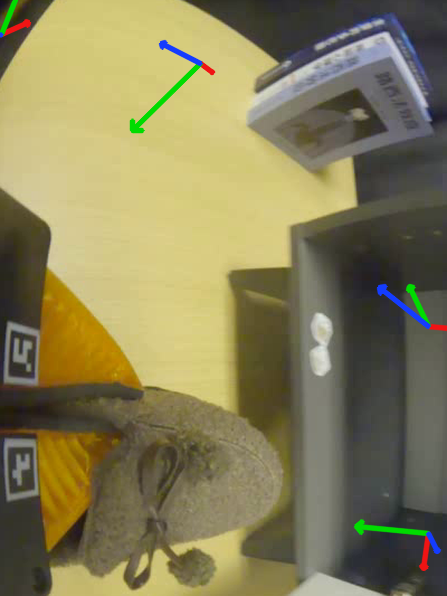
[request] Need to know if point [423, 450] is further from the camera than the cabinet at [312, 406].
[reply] yes
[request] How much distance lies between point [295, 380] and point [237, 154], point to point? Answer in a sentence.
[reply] The straight-line distance between point [295, 380] and point [237, 154] is 0.325 m.
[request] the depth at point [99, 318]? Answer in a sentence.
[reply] The estimated depth of point [99, 318] from the camera is 0.319 m.
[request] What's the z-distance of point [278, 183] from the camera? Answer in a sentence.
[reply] The depth of point [278, 183] is 0.536 m.
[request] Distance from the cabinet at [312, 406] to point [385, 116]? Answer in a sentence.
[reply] The segment joining point [385, 116] and the cabinet at [312, 406] has a length of 0.409 m.
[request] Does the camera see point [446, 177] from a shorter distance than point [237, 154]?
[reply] no
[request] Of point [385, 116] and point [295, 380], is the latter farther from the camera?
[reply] no
